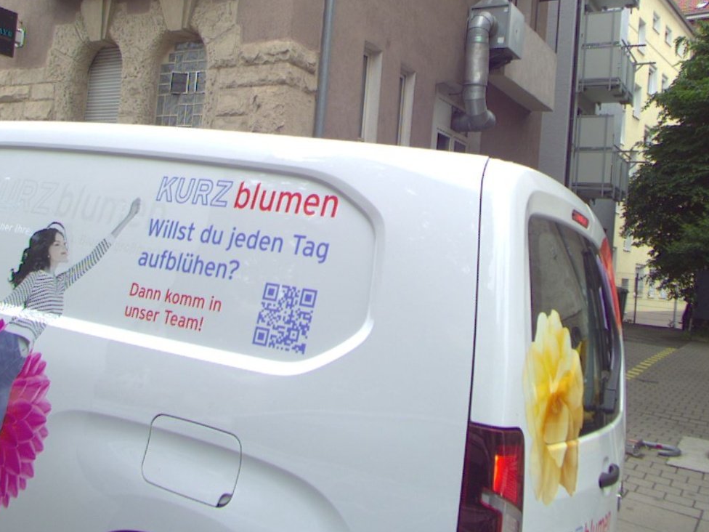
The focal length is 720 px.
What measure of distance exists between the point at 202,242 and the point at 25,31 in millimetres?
9672

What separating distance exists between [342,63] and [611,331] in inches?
265

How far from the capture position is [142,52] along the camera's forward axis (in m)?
8.66

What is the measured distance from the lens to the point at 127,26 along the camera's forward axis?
8.82m

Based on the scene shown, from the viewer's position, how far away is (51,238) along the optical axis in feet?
7.19

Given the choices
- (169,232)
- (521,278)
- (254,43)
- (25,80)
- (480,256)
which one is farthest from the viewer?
(25,80)

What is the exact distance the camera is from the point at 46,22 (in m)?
9.68

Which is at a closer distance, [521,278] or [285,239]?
[521,278]

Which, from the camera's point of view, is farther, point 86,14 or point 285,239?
point 86,14

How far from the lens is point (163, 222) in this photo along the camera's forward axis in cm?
200

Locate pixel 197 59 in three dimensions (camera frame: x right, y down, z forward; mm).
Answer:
(-1901, -2387, 8439)

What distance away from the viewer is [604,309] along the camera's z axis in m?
2.17

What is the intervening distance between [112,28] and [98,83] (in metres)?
0.84

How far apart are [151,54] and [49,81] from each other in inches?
75.7

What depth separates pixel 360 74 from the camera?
863 cm

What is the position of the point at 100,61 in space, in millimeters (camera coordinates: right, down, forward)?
(-3437, -2656, 9453)

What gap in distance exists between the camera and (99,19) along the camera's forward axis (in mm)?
8988

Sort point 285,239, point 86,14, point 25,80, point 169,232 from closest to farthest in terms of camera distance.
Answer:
1. point 285,239
2. point 169,232
3. point 86,14
4. point 25,80

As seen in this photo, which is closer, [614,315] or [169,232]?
[169,232]

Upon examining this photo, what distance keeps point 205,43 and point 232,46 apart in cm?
45

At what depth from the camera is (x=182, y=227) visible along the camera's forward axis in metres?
1.97

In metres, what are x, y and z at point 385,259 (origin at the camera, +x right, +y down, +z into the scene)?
(0.07, -0.02, 1.70)

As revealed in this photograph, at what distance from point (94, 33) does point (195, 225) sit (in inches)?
322
